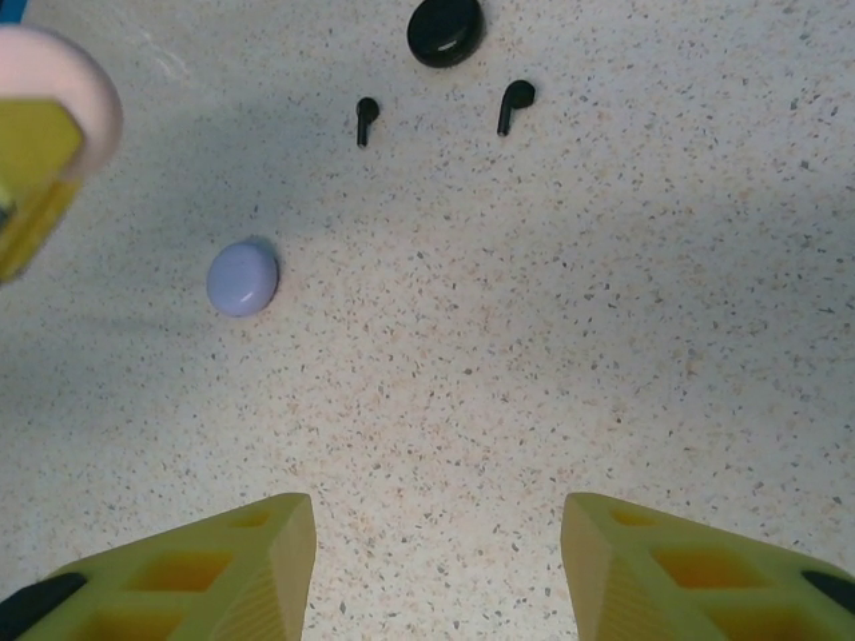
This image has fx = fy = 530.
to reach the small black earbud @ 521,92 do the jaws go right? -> Yes
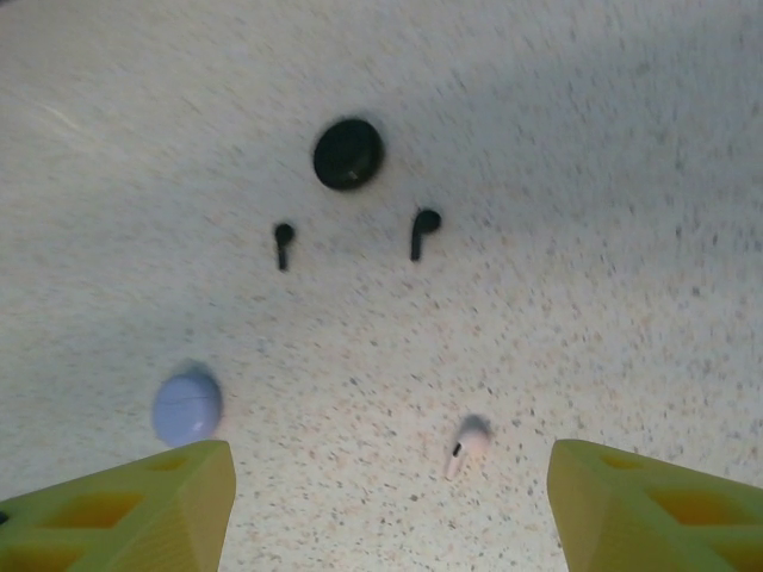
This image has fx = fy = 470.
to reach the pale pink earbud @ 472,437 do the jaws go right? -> Yes
